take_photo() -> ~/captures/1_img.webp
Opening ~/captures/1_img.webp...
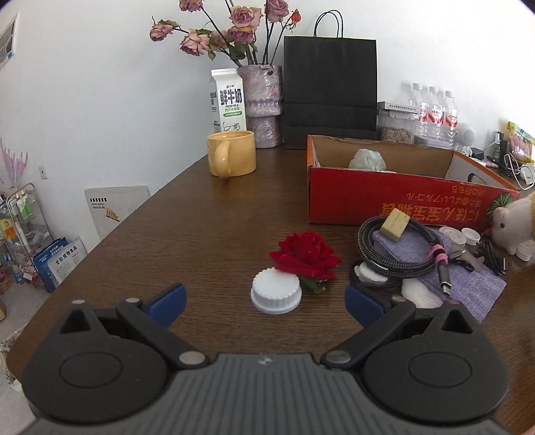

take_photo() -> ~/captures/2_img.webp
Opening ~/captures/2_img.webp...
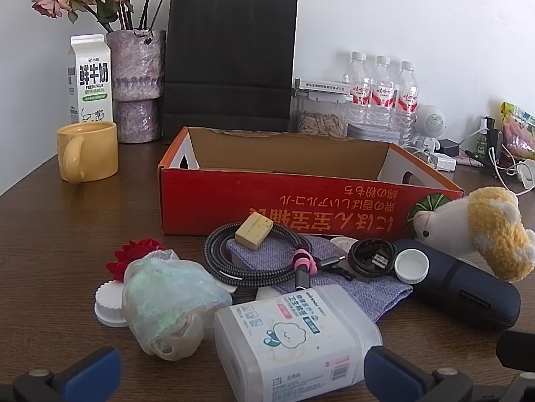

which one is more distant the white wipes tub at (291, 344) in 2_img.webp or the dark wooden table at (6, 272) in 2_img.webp dark wooden table
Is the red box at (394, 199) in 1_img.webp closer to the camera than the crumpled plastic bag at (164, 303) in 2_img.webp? no
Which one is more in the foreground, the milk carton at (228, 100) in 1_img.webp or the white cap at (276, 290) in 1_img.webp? white cap
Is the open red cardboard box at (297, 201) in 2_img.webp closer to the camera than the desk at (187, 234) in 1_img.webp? no
